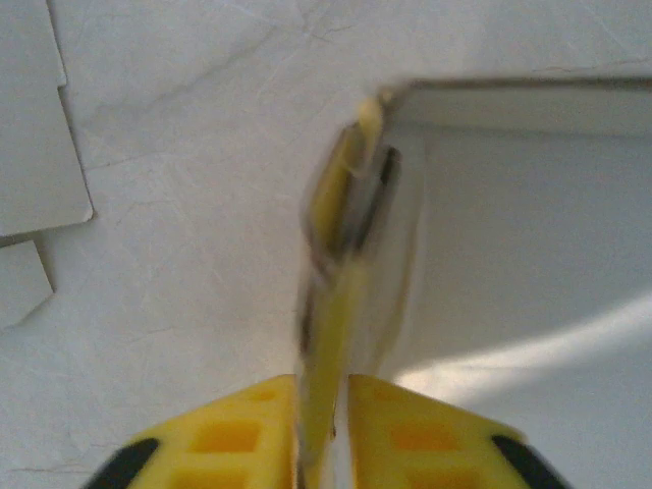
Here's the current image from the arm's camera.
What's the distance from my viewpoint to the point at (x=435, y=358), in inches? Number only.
5.2
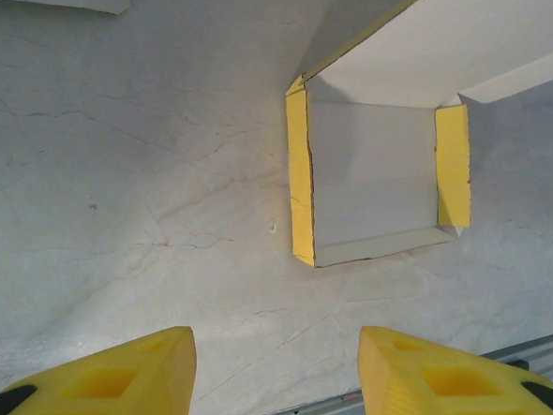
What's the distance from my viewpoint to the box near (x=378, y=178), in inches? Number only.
14.3
